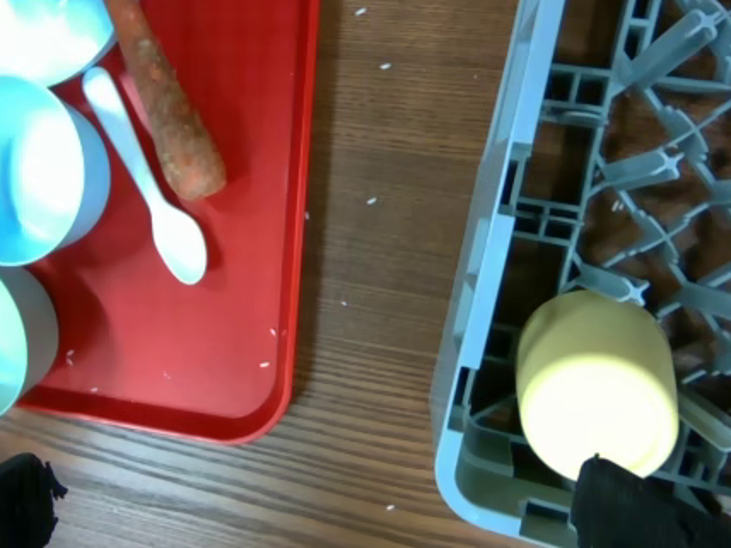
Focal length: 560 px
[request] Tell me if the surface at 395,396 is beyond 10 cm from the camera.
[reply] yes
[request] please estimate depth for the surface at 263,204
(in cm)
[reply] Maybe 34.9 cm.
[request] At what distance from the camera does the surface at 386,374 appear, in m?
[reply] Its depth is about 0.349 m.
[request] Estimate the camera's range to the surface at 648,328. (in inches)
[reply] About 10.2 in from the camera.
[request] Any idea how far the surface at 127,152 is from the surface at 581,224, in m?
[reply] ~0.278 m
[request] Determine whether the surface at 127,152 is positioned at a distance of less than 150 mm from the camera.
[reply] no
